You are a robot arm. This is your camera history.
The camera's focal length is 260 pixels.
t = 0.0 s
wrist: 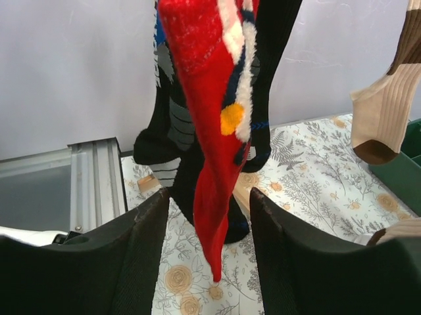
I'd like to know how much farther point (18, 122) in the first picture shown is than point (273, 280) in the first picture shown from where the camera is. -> approximately 35.8 cm
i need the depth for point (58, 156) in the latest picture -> approximately 51.4 cm
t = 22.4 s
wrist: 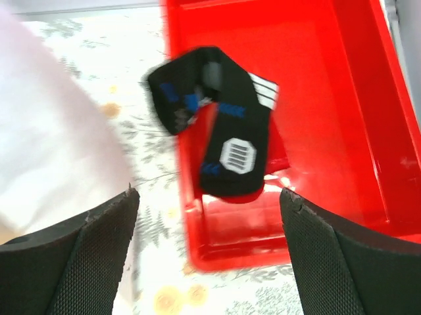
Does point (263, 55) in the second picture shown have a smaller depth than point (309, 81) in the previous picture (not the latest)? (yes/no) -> yes
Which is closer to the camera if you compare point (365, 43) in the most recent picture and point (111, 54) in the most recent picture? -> point (365, 43) in the most recent picture
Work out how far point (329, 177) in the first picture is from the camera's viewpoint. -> approximately 51.3 cm
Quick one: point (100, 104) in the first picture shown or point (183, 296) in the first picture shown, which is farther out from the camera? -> point (100, 104) in the first picture shown
